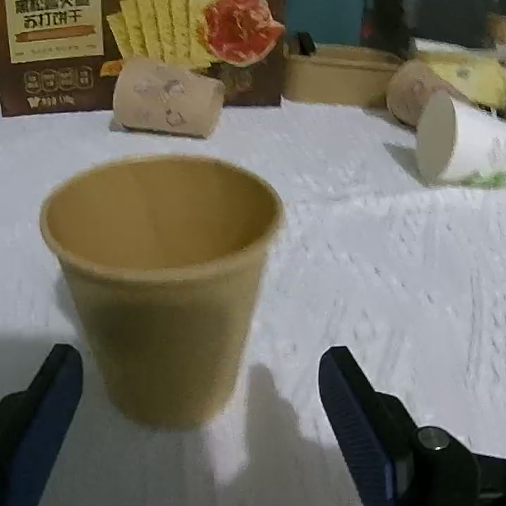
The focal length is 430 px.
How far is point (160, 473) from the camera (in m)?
0.133
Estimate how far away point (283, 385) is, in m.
0.165
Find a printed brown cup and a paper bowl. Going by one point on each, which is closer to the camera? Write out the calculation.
Printed brown cup: at (167, 107), depth ≈ 36.8 cm
Paper bowl: at (333, 78), depth ≈ 47.2 cm
Depths: 36.8 < 47.2
Answer: printed brown cup
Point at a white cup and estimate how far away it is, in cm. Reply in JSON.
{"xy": [471, 149], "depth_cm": 27.3}
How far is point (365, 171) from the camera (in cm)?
33.2
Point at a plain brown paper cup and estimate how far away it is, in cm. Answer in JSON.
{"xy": [164, 301], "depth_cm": 10.4}
